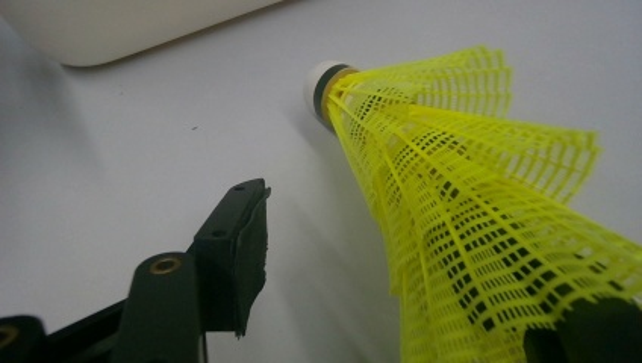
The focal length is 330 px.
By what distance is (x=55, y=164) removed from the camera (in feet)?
0.495

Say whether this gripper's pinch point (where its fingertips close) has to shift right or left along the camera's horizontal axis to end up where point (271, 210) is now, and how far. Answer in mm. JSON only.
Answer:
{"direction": "left", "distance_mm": 28}

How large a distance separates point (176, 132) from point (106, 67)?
0.255ft

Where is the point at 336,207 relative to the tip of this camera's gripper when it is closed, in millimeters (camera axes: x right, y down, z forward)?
(-2, 4, 19)

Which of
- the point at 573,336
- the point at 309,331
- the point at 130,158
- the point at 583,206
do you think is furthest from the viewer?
the point at 130,158

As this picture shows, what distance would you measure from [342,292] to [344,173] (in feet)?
0.166

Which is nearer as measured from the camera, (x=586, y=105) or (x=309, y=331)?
(x=309, y=331)

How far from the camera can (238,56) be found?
192mm

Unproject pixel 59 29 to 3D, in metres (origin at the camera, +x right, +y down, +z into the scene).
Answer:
(-0.131, -0.076, 0.164)

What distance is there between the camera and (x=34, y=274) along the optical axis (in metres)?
0.120

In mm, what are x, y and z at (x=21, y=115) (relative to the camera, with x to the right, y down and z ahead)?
(-156, -34, 171)

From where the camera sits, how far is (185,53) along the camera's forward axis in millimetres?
197

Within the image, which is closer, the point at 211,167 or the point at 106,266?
the point at 106,266

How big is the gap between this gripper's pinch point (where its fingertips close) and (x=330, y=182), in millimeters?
28

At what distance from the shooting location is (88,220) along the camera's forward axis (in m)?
0.133

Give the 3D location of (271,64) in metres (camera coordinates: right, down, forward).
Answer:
(-0.028, -0.067, 0.187)

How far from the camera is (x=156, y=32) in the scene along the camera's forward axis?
0.608 ft

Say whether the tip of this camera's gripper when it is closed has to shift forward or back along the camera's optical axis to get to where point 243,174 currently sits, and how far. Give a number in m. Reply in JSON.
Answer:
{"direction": "forward", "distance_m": 0.030}

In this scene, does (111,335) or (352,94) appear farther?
(352,94)

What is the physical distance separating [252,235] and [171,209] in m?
0.068

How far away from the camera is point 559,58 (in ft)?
0.592

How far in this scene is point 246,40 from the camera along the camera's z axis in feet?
0.664

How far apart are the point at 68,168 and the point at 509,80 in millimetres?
218

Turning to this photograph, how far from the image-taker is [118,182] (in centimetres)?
14.3

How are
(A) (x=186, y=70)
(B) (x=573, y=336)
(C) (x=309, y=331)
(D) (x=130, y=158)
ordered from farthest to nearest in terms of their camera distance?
(A) (x=186, y=70)
(D) (x=130, y=158)
(C) (x=309, y=331)
(B) (x=573, y=336)

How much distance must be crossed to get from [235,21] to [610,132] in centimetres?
21.5

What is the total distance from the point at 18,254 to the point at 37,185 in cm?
3.4
